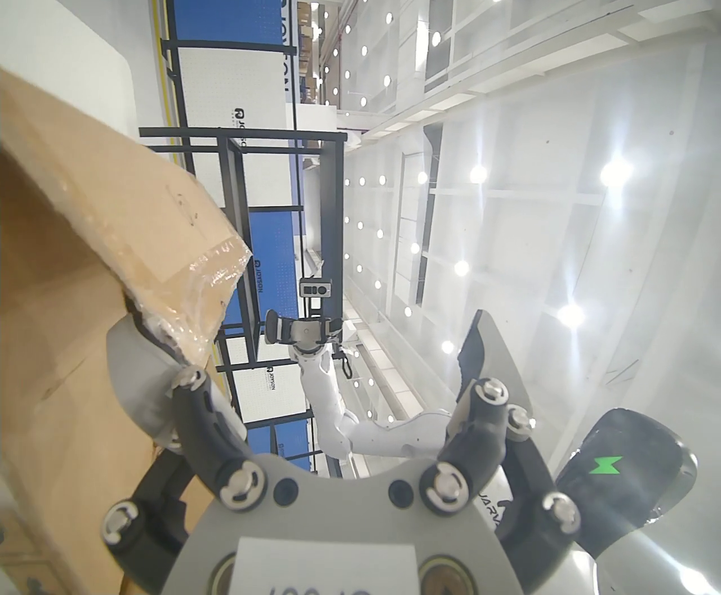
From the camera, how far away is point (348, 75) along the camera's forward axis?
18.930 ft

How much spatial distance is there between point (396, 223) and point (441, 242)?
119.0 centimetres

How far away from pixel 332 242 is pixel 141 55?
2.265 meters

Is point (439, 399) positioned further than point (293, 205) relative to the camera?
Yes

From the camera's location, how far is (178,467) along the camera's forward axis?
81mm

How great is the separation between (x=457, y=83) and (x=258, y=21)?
3.205 m

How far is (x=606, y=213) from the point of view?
3693 millimetres

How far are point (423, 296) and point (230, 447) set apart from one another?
20.864 feet

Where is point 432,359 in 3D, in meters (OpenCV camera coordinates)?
(2.025, 1.311, 6.218)

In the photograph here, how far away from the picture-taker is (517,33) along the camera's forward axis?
3.295 metres

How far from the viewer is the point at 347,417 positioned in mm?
724

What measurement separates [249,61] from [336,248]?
2487 mm

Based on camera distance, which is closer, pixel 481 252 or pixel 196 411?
pixel 196 411

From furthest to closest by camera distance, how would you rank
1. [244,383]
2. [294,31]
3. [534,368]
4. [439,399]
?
[439,399] > [534,368] > [244,383] > [294,31]

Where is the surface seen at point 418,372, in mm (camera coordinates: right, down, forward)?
(1751, 1659, 6410)

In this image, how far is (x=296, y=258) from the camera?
3.100 metres

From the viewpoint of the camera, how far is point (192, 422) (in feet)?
0.235

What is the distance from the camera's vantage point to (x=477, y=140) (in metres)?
4.575

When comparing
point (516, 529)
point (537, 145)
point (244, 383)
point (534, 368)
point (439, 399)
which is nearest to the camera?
point (516, 529)

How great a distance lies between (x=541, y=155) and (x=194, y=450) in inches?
218.14

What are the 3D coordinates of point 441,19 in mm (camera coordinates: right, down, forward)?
(1561, -4568, 4021)

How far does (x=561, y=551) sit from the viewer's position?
56mm
